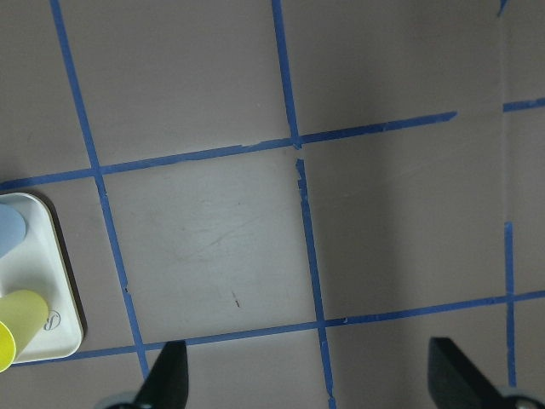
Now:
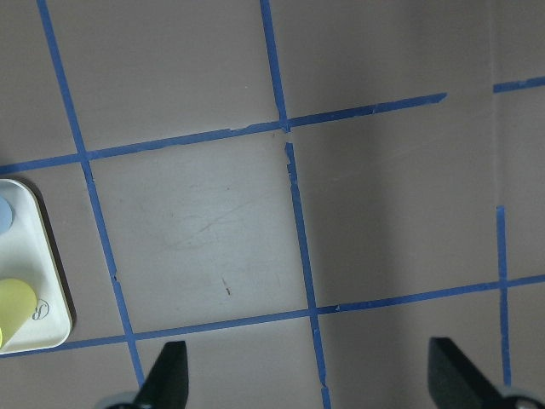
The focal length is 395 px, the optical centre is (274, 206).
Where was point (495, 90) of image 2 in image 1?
[505, 109]
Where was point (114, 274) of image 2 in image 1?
[125, 286]
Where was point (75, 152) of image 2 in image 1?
[89, 166]
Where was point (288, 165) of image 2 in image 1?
[298, 181]
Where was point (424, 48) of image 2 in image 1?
[435, 67]
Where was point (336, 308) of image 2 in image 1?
[344, 320]
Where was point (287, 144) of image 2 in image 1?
[298, 160]
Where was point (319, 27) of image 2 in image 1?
[331, 46]
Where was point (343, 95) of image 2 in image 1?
[354, 113]
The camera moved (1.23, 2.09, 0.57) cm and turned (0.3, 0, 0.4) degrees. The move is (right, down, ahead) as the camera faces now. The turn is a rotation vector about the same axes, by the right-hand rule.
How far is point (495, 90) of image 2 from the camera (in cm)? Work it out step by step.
Same point in image 1: (505, 109)
Lens distortion: small
Without the rotation = (505, 109) rotated by (-0.3, 0, -0.4) degrees = (504, 110)
Disparity in y = 110 - 90 = 20 px
Pixels from centre = 110 - 206 = -96 px
Depth = (focal length × move down - pixels from centre × move ahead) / disparity = (395 × 2.09 - (-96) × 0.57) / 20 = (825.55 - (-54.72)) / 20 = 880.27 / 20 = 44.0 cm
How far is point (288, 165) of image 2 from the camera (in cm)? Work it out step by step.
Same point in image 1: (298, 181)
Lens distortion: small
Without the rotation = (298, 181) rotated by (-0.3, 0, -0.4) degrees = (298, 183)
Disparity in y = 183 - 165 = 18 px
Pixels from centre = 183 - 206 = -23 px
Depth = (focal length × move down - pixels from centre × move ahead) / disparity = (395 × 2.09 - (-23) × 0.57) / 18 = (825.55 - (-13.11)) / 18 = 838.66 / 18 = 46.6 cm
